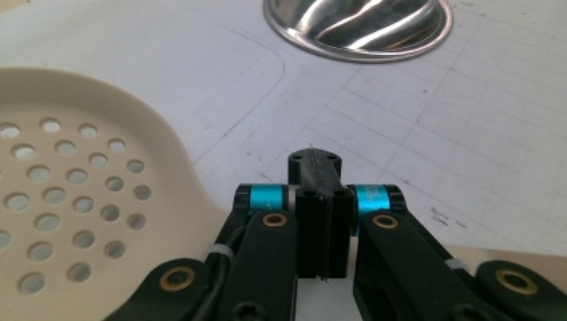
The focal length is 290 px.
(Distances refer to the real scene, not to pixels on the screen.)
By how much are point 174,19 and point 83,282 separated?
0.666 ft

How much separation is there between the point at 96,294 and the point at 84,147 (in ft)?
0.174

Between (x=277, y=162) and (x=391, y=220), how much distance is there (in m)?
0.088

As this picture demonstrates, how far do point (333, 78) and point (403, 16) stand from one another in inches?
3.39

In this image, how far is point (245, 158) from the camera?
153 millimetres

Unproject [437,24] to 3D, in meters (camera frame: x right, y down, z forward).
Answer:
(0.115, -0.101, 0.214)

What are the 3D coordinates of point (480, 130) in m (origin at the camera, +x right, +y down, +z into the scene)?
(0.111, -0.017, 0.162)

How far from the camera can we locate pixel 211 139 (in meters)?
0.160

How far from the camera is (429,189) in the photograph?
0.142m

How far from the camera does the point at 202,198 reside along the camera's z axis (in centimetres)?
11.5

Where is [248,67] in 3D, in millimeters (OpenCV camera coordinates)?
(-24, -62, 194)

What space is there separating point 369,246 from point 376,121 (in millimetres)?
116

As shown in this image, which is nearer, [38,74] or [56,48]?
[38,74]

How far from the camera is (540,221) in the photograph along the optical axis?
0.132 metres

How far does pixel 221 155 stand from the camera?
6.06 inches

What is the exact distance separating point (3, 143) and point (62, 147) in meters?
0.015

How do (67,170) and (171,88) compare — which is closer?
(67,170)

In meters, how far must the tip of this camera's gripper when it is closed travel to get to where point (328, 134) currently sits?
0.054

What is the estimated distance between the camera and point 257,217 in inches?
2.70

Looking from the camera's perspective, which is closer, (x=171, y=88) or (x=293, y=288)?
(x=293, y=288)

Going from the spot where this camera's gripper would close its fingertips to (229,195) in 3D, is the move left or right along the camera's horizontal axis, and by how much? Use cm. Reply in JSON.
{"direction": "left", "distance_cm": 3.6}

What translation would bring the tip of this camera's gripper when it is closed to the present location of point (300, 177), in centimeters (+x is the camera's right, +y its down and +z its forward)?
(-0.5, -0.3, -2.9)

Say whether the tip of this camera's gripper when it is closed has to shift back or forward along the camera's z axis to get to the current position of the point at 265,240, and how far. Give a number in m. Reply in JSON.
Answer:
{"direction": "back", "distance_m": 0.053}

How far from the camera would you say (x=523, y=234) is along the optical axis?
0.422 feet

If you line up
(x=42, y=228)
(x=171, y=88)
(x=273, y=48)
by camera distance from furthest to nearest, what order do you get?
(x=273, y=48) > (x=171, y=88) > (x=42, y=228)

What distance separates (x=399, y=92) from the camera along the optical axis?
0.586ft

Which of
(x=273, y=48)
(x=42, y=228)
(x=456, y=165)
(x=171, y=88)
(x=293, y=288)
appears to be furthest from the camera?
(x=273, y=48)
